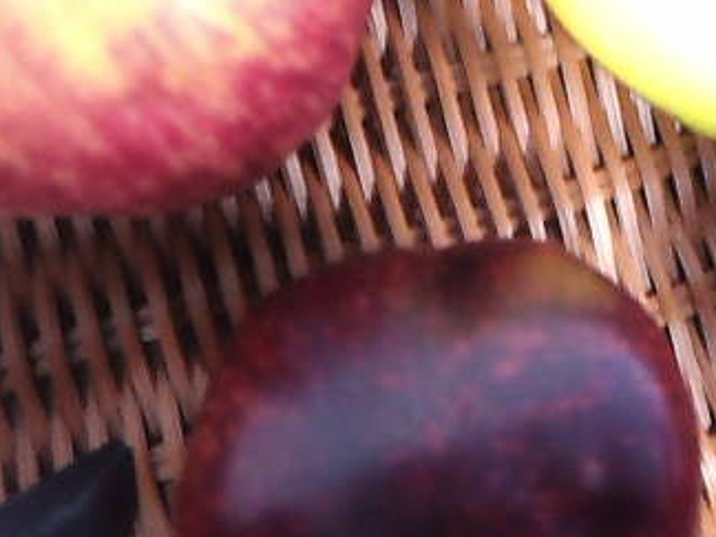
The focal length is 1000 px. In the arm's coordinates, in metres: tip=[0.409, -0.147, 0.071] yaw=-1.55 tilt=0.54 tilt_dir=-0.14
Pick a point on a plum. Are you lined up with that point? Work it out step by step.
Plum: at (443, 491)
Spot straight below the gripper: (495, 463)
Gap right in the image ~ -0.008 m
Gap up in the image ~ -0.002 m
Image right, in the arm's axes = (cos(yaw), sin(yaw)) = (cos(-1.55), sin(-1.55)) = (0.021, -1.000)
Image up, in the arm's axes = (-sin(yaw), cos(yaw)) = (1.000, 0.021)
Move = gap right * image right + gap up * image up = -0.008 * (0.021, -1.000) + (-0.002) * (1.000, 0.021) = (-0.002, 0.008) m
Goal = tip + move = (0.409, -0.147) + (-0.002, 0.008) = (0.407, -0.139) m
Distance to move = sqrt((-0.002)**2 + 0.008**2) = 0.008 m
Lined up (within 0.02 m)? 0.008 < 0.02, so yes
